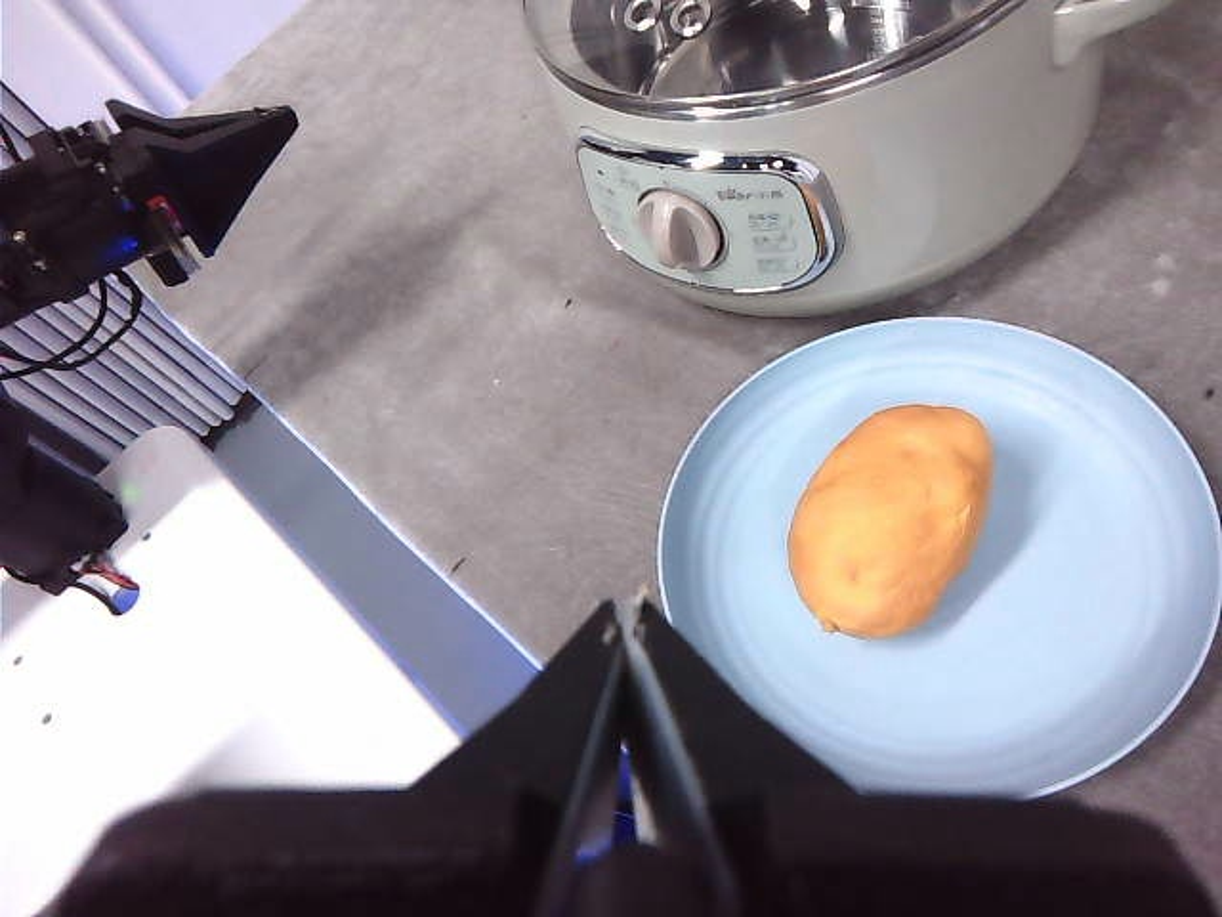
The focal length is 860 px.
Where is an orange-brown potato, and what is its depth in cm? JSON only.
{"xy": [896, 518], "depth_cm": 29.4}
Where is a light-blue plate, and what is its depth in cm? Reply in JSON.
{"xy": [1098, 652], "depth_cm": 30.3}
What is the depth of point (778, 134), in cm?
31.4
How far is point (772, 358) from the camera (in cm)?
41.5
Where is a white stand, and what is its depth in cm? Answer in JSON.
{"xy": [193, 652], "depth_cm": 43.9}
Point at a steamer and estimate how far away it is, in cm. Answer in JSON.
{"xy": [917, 182], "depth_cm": 33.0}
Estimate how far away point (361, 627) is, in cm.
42.0
